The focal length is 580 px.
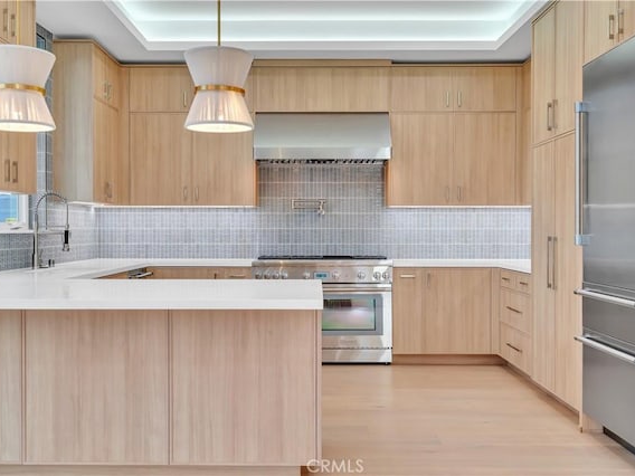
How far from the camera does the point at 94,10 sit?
3.94 meters

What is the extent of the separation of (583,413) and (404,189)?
2.53 metres

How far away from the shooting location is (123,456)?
2584 mm

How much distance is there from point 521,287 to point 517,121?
1.66m

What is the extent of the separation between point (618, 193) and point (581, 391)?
46.4 inches

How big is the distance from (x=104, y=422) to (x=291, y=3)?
10.9ft

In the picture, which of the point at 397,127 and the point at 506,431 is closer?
the point at 506,431

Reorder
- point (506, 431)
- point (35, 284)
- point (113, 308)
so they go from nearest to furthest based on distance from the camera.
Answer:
point (113, 308) < point (35, 284) < point (506, 431)

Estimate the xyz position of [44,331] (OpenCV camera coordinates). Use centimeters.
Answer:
(-122, 42, 256)

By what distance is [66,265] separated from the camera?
443 cm

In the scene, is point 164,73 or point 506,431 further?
point 164,73

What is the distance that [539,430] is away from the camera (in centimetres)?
340

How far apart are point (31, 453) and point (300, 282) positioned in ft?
4.79

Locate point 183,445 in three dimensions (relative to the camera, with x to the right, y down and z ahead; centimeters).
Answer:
(-60, 93, 258)

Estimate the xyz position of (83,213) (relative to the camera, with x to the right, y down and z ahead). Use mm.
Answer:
(-2090, -215, 5128)

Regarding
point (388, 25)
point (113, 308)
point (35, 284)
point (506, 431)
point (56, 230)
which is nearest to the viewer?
point (113, 308)

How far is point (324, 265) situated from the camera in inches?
198

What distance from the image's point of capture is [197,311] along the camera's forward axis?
257 centimetres

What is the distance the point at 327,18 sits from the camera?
4800 mm

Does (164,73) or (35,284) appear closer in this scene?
(35,284)

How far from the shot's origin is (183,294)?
7.86 ft

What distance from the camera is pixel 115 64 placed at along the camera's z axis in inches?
201

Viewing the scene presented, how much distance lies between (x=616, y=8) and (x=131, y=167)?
13.0 feet
